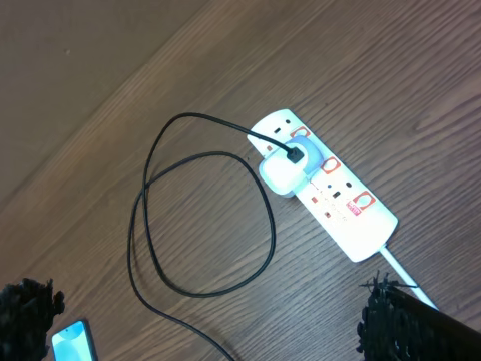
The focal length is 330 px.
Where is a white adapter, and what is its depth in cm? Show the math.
Location: (358, 221)
Edges: (328, 233), (370, 190)
Size in the image = √((370 - 328)² + (233 - 190)²) = 60 px
Real size ≈ 6.6 cm
Distance from the camera = focal length · real size / size in the image = 330 · 6.6 / 60 = 36.3 cm
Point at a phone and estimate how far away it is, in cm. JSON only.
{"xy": [79, 345], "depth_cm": 49.0}
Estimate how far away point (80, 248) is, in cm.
54.5
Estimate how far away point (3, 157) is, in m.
0.582
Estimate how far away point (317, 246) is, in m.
0.391
